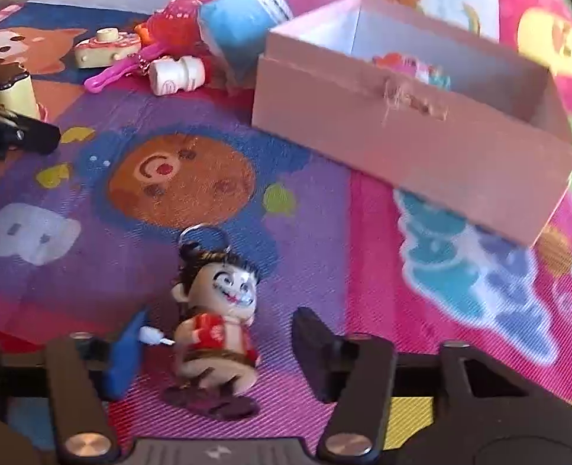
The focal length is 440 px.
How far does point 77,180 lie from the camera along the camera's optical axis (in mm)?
226

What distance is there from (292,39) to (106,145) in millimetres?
130

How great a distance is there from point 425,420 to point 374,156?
0.159 m

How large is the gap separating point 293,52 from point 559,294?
21.3 centimetres

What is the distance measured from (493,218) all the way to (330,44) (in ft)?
0.689

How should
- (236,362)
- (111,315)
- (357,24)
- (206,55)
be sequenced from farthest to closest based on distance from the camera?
1. (357,24)
2. (206,55)
3. (111,315)
4. (236,362)

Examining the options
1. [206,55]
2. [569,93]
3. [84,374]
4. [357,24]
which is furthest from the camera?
[569,93]

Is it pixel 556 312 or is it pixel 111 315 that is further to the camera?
pixel 556 312

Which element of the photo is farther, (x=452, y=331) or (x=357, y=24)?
(x=357, y=24)

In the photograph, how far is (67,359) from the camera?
0.078m

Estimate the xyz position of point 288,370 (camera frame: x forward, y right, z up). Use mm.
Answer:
(169, 2, -54)

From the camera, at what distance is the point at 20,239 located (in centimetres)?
18.9

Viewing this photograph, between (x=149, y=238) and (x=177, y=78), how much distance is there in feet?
0.481

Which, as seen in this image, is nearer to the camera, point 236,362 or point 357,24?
point 236,362

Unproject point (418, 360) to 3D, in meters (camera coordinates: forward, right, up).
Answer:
(0.091, 0.029, -0.028)

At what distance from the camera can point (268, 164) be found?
26.5cm

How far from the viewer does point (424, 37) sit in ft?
1.214

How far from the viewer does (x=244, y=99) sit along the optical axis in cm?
32.1

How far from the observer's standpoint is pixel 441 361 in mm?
85

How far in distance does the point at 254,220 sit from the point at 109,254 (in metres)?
0.075

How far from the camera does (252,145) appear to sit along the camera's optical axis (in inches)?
10.89

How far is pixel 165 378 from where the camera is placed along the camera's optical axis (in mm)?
156

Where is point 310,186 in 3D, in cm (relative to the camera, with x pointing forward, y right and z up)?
(25.5, 1.4, 2.6)
